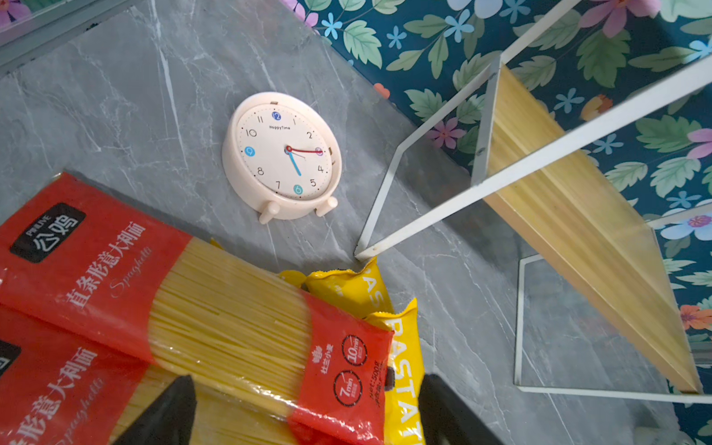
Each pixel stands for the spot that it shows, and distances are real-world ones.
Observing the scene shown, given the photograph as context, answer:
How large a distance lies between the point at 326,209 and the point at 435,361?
0.209 m

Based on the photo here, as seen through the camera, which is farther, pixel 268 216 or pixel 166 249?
pixel 268 216

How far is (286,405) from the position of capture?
0.628ft

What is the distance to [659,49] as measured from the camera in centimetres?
42.1

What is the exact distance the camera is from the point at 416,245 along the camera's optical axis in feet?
1.368

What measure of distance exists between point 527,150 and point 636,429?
567 mm

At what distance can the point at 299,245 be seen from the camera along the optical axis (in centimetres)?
30.6

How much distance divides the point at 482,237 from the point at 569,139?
34.0cm

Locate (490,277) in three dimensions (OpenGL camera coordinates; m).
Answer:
(0.197, -0.079, -0.491)

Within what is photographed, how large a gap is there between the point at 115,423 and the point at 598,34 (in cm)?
60.1

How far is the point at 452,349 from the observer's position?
38.8 cm

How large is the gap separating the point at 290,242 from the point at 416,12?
0.362 m

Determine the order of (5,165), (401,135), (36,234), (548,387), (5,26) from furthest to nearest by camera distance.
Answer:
(401,135) → (548,387) → (5,26) → (5,165) → (36,234)

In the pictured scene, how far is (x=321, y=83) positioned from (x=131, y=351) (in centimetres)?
37.2

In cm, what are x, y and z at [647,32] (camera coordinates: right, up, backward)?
(33.6, 20.9, -41.1)

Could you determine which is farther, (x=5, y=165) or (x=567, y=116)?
(x=567, y=116)

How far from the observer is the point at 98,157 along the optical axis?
0.717 ft

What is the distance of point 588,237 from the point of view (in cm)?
30.5

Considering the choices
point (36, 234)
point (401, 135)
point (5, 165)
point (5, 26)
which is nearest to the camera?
point (36, 234)

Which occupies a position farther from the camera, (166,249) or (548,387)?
(548,387)

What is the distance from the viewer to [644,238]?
40.4cm

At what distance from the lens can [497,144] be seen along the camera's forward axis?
0.267 meters

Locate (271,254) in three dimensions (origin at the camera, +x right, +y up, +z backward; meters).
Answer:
(-0.085, -0.029, -0.283)
